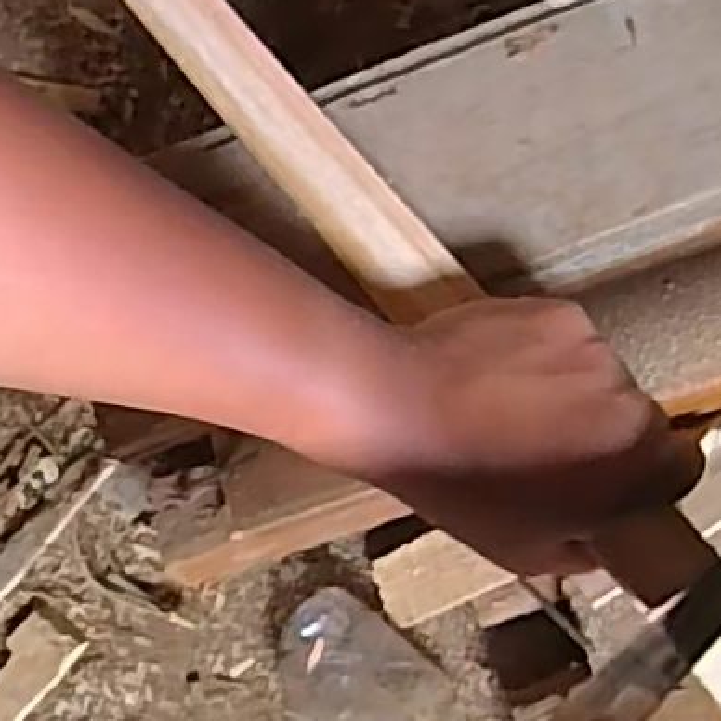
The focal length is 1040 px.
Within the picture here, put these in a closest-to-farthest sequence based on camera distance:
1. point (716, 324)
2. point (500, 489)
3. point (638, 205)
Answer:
point (500, 489)
point (638, 205)
point (716, 324)

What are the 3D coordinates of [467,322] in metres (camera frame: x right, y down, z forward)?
(0.042, -0.015, 0.409)

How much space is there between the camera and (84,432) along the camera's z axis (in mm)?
610

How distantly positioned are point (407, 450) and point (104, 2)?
0.515 meters

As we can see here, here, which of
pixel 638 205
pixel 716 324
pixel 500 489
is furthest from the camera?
pixel 716 324

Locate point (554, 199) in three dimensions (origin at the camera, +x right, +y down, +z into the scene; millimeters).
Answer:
(86, -71, 459)

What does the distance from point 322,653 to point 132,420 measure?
0.549 feet

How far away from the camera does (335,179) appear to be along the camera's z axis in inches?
17.88

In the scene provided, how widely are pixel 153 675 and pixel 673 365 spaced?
1.023 feet

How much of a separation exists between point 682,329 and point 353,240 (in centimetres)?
18.0

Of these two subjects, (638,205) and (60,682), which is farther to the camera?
(60,682)

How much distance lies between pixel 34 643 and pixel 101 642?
0.035 m

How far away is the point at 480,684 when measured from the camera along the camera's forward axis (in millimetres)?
553

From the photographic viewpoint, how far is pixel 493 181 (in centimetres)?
46.4

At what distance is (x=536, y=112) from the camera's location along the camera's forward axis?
1.545 feet

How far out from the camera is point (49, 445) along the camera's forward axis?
0.605m

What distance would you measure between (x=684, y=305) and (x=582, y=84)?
12.5cm

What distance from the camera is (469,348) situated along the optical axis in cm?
40.1

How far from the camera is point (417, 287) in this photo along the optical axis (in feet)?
1.447

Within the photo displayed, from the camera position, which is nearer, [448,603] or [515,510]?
[515,510]

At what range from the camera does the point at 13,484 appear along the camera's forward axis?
1.949 ft

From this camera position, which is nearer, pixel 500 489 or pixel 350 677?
pixel 500 489

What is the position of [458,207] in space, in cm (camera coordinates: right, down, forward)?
(4.3, -6.8, 46.1)
